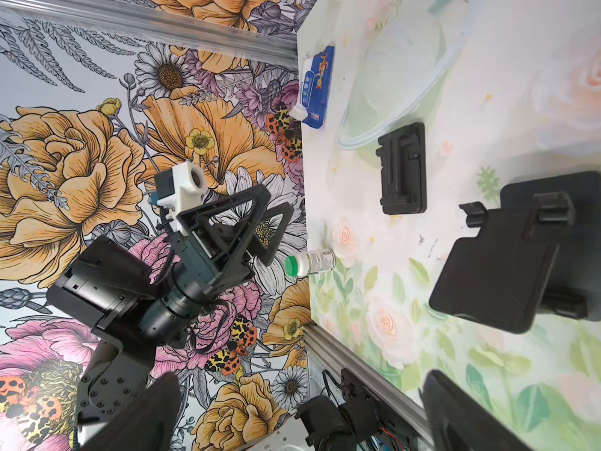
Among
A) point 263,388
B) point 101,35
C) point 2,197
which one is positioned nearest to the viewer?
point 2,197

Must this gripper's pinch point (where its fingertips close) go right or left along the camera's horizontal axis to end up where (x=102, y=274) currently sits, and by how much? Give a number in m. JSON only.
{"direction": "left", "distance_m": 0.185}

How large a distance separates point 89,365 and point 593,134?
0.491 m

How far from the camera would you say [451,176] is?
313 millimetres

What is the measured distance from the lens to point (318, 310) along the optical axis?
0.655 meters

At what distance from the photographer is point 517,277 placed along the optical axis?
0.170m

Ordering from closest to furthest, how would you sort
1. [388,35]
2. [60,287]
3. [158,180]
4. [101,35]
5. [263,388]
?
[60,287], [158,180], [388,35], [101,35], [263,388]

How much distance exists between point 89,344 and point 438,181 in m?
0.734

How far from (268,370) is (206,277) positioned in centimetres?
61.3

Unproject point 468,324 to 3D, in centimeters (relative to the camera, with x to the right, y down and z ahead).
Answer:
(20.6, 11.4, 30.5)

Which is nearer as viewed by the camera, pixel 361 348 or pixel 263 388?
pixel 361 348

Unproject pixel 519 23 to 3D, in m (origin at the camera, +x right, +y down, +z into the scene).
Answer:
(0.206, -0.177, 0.244)

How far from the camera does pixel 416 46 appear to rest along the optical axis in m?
0.345

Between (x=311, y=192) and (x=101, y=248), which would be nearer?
(x=101, y=248)

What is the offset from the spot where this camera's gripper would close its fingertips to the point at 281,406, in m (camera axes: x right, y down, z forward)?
(-0.059, 0.453, 0.645)

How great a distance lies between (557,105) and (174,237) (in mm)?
354

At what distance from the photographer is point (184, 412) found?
63.0 centimetres

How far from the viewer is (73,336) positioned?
52.8cm

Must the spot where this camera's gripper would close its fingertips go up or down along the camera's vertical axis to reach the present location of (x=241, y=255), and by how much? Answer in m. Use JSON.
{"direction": "up", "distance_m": 0.030}

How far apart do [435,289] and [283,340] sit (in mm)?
601

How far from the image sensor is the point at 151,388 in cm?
7.5

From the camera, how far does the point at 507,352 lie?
0.882ft

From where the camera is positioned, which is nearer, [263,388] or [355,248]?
[355,248]

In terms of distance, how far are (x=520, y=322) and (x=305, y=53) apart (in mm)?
634

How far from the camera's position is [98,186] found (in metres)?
0.541

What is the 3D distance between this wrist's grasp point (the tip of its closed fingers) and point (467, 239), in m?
0.193

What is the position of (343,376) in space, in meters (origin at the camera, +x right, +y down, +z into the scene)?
(0.096, 0.316, 0.553)
